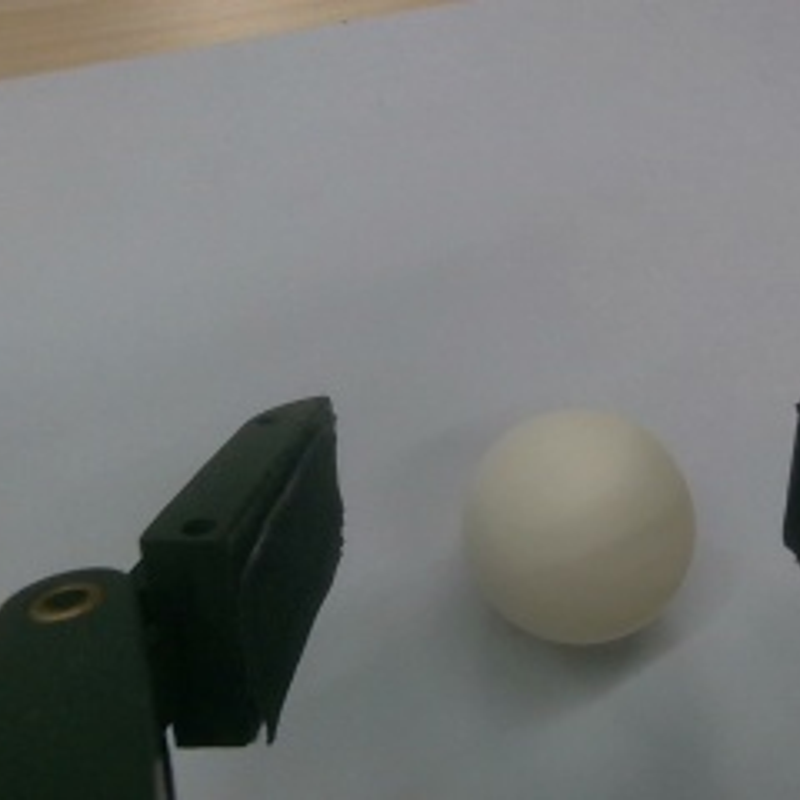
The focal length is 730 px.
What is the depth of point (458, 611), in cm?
13.7
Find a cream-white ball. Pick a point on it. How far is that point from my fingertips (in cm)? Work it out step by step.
Where the fingertips would meet: at (555, 448), depth ≈ 11.4 cm
Cream-white ball: at (581, 521), depth ≈ 11.2 cm
Ahead = object depth − fingertip depth = 11.2 − 11.4 = -0.2 cm
Right of the fingertips ≈ 0.4 cm
Down from the fingertips ≈ 1.1 cm
Distance = √(ahead² + right² + down²) = √((-0.2)² + 0.4² + 1.1²) = 1.2 cm
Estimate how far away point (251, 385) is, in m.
0.161
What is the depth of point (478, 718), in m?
0.126
